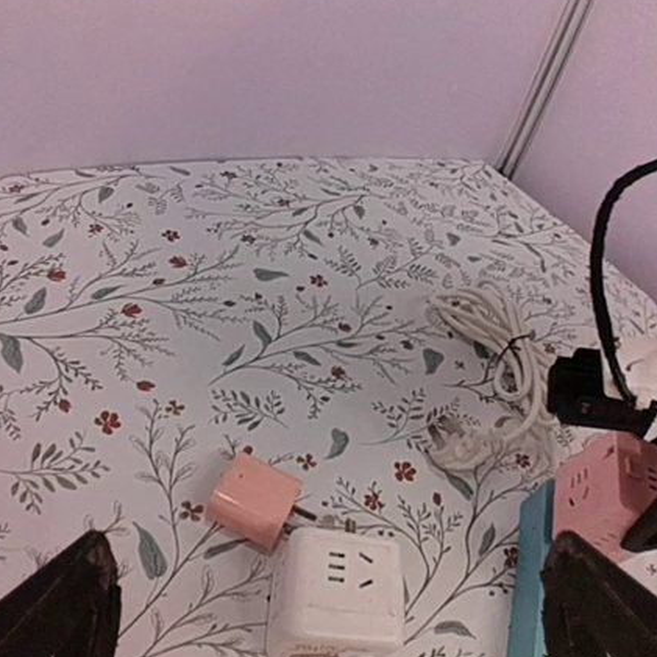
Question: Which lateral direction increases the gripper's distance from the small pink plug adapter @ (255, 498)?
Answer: right

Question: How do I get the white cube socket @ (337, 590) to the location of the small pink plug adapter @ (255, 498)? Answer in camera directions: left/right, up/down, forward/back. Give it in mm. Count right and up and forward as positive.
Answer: [-44, 22, 59]

